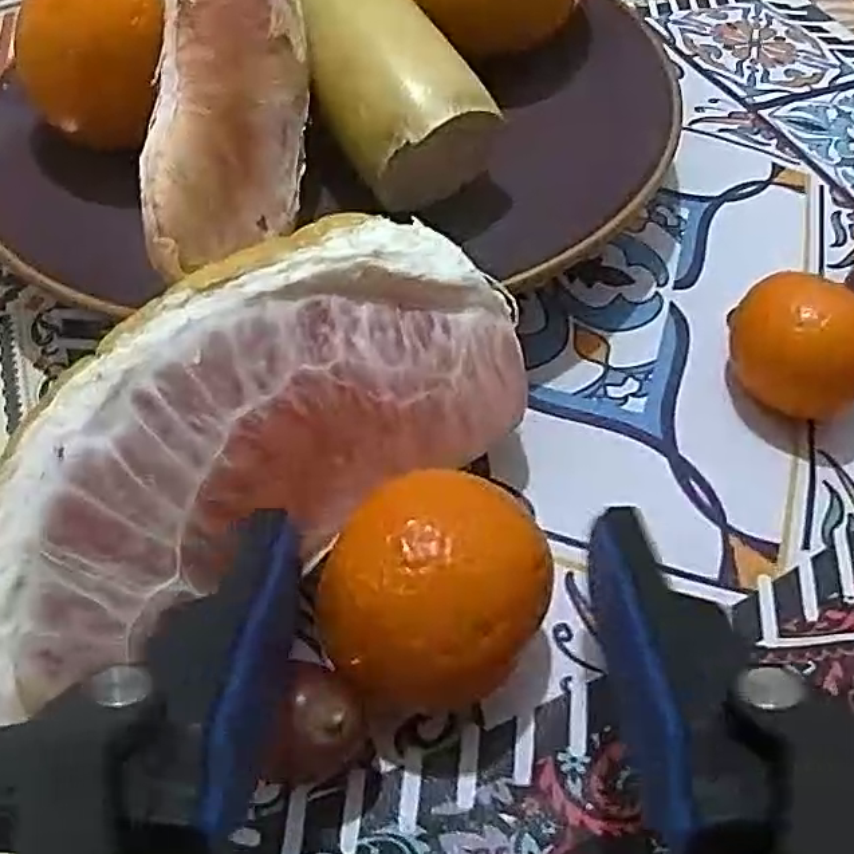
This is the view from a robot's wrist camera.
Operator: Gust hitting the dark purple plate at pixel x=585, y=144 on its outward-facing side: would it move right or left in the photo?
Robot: left
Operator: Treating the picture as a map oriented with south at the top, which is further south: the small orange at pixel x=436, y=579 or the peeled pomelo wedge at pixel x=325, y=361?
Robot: the peeled pomelo wedge
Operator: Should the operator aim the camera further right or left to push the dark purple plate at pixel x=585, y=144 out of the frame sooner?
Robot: left
